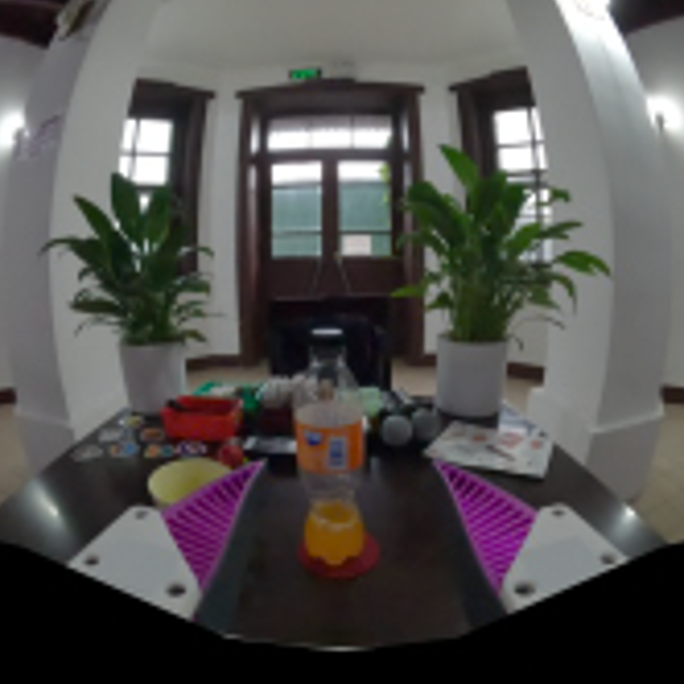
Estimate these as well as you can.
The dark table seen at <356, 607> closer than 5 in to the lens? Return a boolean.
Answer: false
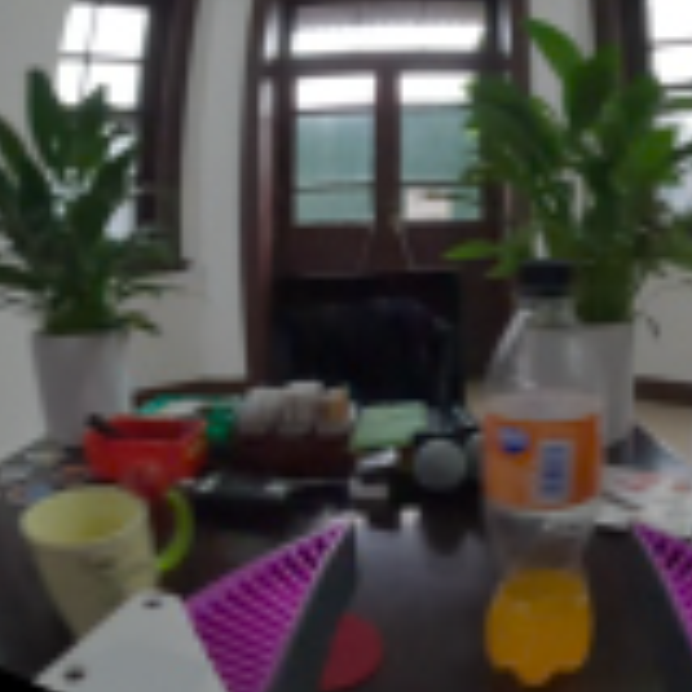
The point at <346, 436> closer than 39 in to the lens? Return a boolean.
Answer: true
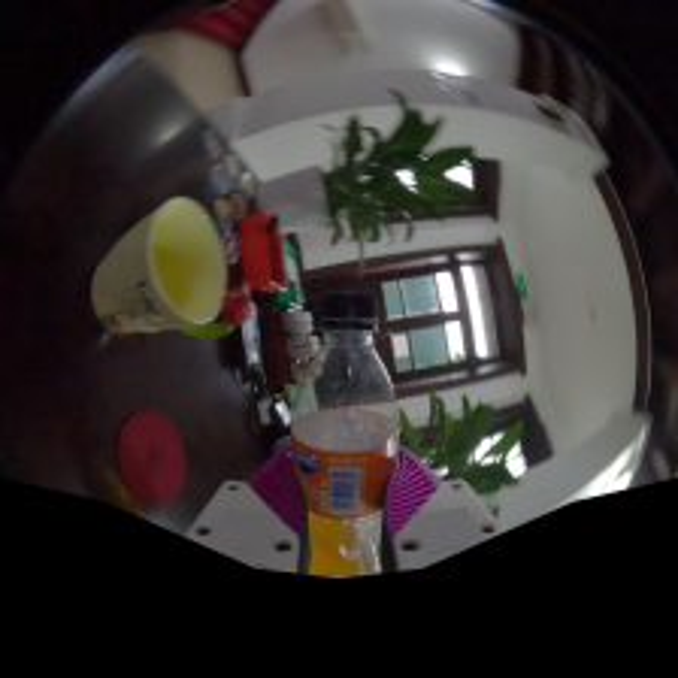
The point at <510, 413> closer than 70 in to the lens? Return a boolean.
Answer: false
